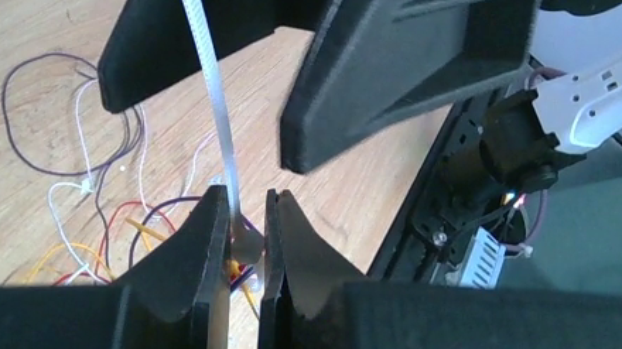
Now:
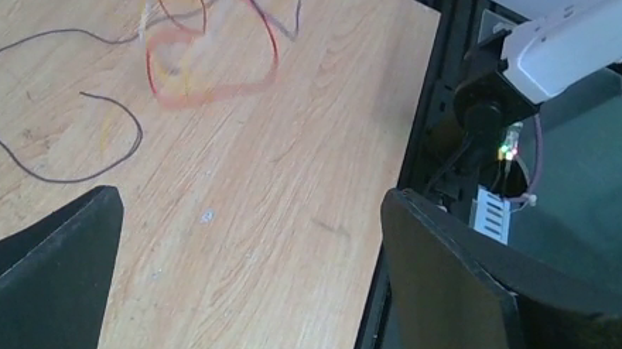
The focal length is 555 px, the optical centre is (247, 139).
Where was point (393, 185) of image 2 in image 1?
[402, 197]
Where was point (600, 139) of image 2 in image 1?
[602, 212]
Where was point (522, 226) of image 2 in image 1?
[513, 274]
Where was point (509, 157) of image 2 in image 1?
[515, 205]
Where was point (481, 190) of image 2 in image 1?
[481, 229]
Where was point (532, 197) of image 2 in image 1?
[528, 248]
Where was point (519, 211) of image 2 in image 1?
[513, 258]
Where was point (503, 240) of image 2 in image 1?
[492, 284]
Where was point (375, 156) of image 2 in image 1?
[389, 168]
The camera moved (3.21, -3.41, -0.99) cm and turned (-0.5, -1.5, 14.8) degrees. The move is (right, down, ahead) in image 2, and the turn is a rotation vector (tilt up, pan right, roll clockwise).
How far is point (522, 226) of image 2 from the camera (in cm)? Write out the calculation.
Match in image 1: (513, 274)
Lens distortion: small
With the camera's turn undone = (513, 274) rotated by (0.5, 1.5, -14.8) degrees = (556, 196)
Shift in x = 556 - 522 = 34 px
Pixels from centre = 556 - 247 = 309 px
Depth = (focal length * move right - pixels from centre * move ahead) / shift = (555 * 3.21 - 309 * (-0.99)) / 34 = (1781.55 - (-305.91)) / 34 = 2087.46 / 34 = 61.4 cm
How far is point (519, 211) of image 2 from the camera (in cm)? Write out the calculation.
Match in image 1: (513, 258)
Lens distortion: small
With the camera's turn undone = (513, 258) rotated by (0.5, 1.5, -14.8) degrees = (552, 180)
Shift in x = 552 - 519 = 33 px
Pixels from centre = 552 - 247 = 305 px
Depth = (focal length * move right - pixels from centre * move ahead) / shift = (555 * 3.21 - 305 * (-0.99)) / 33 = (1781.55 - (-301.95)) / 33 = 2083.5 / 33 = 63.1 cm
